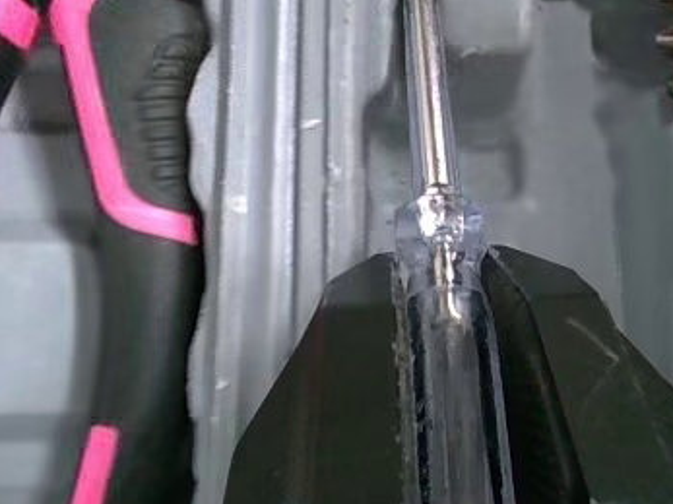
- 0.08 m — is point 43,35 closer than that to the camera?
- No
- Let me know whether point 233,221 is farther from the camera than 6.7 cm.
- Yes
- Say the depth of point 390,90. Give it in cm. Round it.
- ~12 cm
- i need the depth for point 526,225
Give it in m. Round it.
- ~0.12 m
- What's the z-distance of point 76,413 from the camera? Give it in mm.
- ~109 mm
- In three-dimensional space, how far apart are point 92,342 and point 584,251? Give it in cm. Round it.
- ~8 cm
